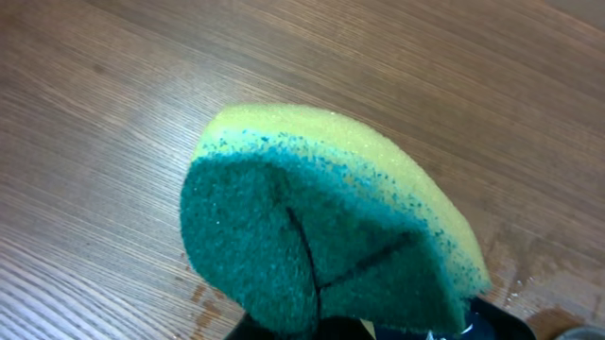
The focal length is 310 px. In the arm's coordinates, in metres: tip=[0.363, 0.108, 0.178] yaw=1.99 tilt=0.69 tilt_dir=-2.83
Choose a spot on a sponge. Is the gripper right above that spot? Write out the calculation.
Sponge: pixel (328, 235)
Going straight down, the gripper lands at: (299, 279)
Offset right in the picture ≈ 0.001 m
Offset up in the picture ≈ 0.013 m
Picture right, in the arm's axes = (cos(yaw), sin(yaw)) = (cos(1.99), sin(1.99)) = (-0.407, 0.913)
Picture up, in the arm's axes = (-sin(yaw), cos(yaw)) = (-0.913, -0.407)
Move = offset right * picture right + offset up * picture up = 0.001 * (-0.407, 0.913) + 0.013 * (-0.913, -0.407) = (-0.012, -0.004) m
Goal = tip + move = (0.363, 0.108) + (-0.012, -0.004) = (0.351, 0.104) m
Length of the move = sqrt((-0.012)^2 + (-0.004)^2) = 0.013 m
Lined up (within 0.02 m)? 0.013 < 0.02, so yes
